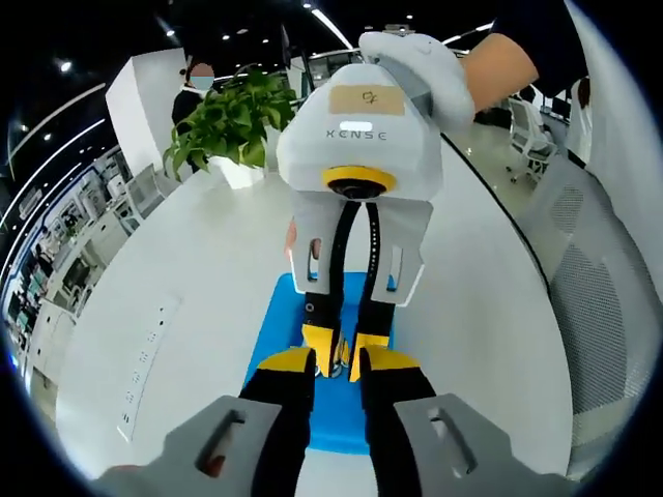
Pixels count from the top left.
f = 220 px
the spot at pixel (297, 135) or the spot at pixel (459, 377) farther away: The spot at pixel (459, 377)
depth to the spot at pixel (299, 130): 6.4 cm
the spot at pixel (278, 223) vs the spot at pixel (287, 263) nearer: The spot at pixel (287, 263)
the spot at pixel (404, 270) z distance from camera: 12.3 cm
